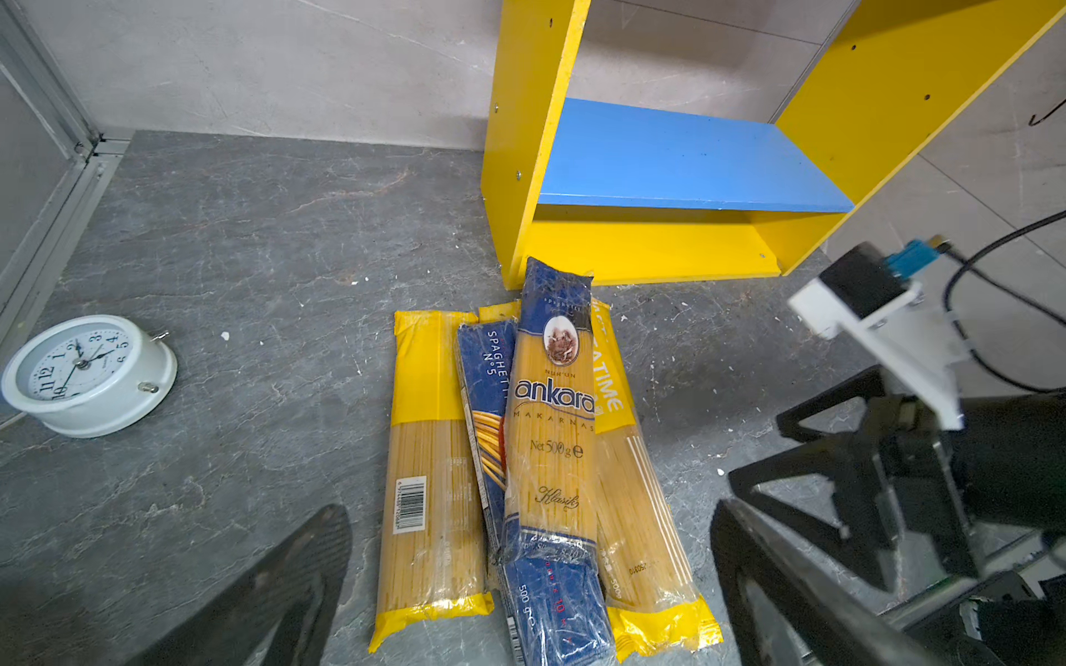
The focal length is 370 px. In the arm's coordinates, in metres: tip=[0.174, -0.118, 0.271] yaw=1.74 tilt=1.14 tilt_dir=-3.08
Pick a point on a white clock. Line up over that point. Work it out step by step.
White clock: pixel (90, 376)
Spot straight below the gripper: (460, 597)
Error right in the image ≈ -0.303 m
Error up in the image ≈ 0.133 m
Image right, in the arm's axes = (cos(yaw), sin(yaw)) = (cos(1.74), sin(1.74)) = (-0.168, 0.986)
Image up, in the arm's axes = (-sin(yaw), cos(yaw)) = (-0.986, -0.168)
Move = error right × image right + error up × image up = -0.303 × (-0.168, 0.986) + 0.133 × (-0.986, -0.168) = (-0.080, -0.321) m
Goal = tip + move = (0.174, -0.118) + (-0.080, -0.321) = (0.094, -0.439) m
Length of the move = √((-0.080)² + (-0.321)²) = 0.331 m
Lined up to begin with (within 0.02 m)? 0.331 ≥ 0.02, so no
